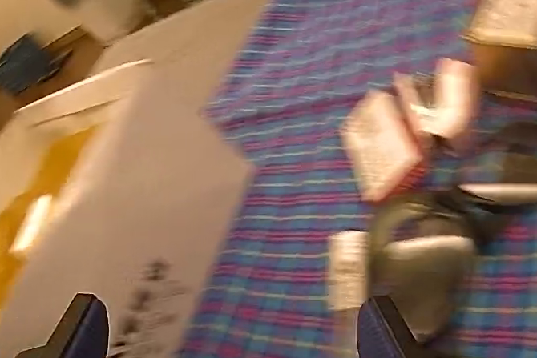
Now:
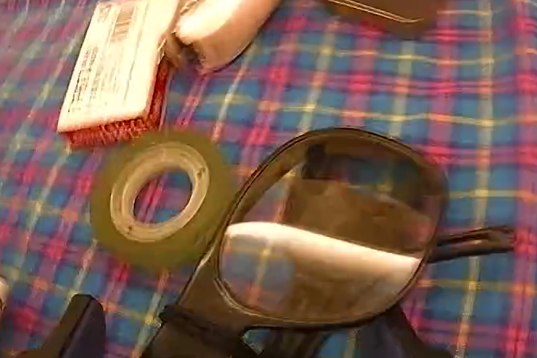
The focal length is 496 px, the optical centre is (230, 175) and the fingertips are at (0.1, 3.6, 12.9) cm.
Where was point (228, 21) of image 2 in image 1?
[454, 123]
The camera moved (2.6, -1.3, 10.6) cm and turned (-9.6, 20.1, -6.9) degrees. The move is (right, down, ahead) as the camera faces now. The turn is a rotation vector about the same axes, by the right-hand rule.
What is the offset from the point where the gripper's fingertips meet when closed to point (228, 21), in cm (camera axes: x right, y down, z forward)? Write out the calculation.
Same point in image 1: (454, 123)
Lens distortion: too large to triangulate
Depth by eye ≈ 17.1 cm
Right of the camera ≈ -0.1 cm
Down from the camera ≈ -5.5 cm
Offset = (right, down, depth) - fingertips = (-0.1, -5.5, 17.1) - (0.1, 3.6, 12.9) = (-0.2, -9.1, 4.2) cm
Is that point where the fingertips would close? no
